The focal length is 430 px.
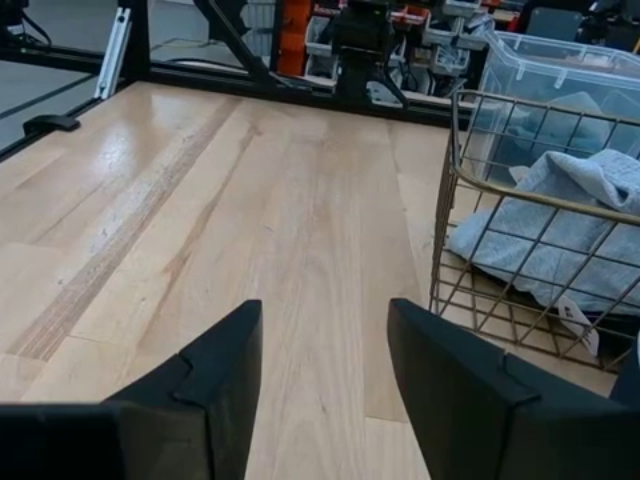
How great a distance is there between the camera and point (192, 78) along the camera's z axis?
709mm

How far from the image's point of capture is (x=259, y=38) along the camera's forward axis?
2683mm

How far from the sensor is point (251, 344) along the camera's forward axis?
0.082 m

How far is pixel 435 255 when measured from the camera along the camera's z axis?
1.282ft

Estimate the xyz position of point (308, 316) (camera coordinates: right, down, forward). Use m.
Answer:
(-0.009, 0.055, 0.309)

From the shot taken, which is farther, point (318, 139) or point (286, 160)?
point (318, 139)

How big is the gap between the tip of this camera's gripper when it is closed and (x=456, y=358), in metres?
0.041

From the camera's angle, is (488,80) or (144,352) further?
(488,80)

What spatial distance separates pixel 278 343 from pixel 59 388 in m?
0.131

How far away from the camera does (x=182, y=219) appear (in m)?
0.384

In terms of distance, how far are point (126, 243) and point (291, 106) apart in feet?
1.481

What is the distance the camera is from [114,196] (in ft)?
1.305

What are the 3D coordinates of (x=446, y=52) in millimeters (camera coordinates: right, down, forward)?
(598, -899, 2127)

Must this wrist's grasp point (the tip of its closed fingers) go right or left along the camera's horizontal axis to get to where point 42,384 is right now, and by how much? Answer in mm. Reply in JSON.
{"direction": "left", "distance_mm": 156}

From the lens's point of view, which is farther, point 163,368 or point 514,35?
point 514,35

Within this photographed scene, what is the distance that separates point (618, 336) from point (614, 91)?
25.7cm

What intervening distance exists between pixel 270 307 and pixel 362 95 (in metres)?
0.504

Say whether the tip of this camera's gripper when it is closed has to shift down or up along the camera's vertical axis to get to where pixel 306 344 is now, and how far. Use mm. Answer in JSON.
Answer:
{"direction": "down", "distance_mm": 51}

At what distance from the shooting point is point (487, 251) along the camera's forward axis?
1.190ft

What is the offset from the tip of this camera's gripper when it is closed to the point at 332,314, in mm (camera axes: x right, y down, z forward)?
(8, 35, 207)

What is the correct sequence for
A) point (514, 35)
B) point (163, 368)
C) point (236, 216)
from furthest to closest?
point (514, 35)
point (236, 216)
point (163, 368)

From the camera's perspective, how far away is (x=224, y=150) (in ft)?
1.727

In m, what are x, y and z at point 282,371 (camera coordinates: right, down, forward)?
(-0.024, 0.081, 0.265)

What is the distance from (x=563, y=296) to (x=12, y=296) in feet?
1.259

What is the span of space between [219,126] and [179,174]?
16.2 centimetres

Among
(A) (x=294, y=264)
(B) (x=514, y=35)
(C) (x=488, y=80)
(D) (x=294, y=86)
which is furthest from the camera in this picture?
(D) (x=294, y=86)

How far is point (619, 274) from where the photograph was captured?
30.1cm
